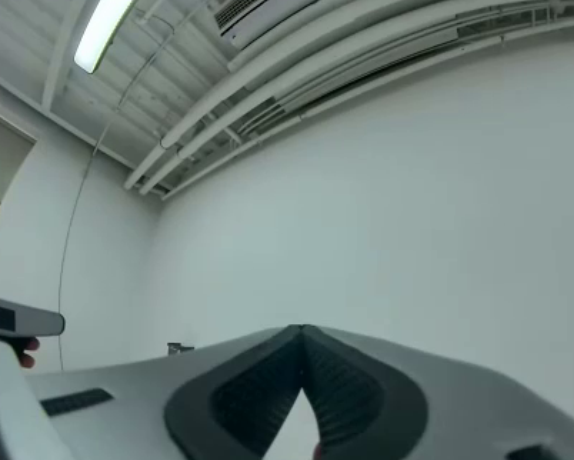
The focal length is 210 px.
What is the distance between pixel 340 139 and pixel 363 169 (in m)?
0.279

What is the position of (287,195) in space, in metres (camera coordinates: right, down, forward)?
(0.003, -0.199, 1.208)

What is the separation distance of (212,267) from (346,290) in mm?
914

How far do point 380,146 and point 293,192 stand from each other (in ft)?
1.716

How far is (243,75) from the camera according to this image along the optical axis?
3.471 feet

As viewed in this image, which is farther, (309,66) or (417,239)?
(309,66)

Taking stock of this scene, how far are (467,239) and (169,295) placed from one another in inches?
75.27

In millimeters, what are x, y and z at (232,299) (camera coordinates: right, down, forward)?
(-309, 388, 1164)

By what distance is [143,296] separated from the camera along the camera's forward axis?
1.880 m

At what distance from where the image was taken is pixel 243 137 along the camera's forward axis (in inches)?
62.06

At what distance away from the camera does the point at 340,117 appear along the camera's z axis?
47.14 inches

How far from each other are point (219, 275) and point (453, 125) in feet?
4.940

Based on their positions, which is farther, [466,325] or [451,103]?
[451,103]

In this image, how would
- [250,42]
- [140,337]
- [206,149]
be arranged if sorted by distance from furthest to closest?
[206,149]
[140,337]
[250,42]

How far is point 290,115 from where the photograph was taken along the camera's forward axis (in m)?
1.358

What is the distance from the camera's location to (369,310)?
73.4cm

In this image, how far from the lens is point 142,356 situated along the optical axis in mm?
1559

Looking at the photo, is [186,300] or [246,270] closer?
[246,270]

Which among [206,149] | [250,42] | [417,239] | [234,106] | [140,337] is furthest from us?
[206,149]

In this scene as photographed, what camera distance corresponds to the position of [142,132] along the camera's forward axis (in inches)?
72.15

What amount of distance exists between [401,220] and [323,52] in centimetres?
94.9

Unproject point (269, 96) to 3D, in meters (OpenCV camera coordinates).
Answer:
(-0.117, -0.815, 1.184)

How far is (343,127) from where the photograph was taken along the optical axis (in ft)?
3.798
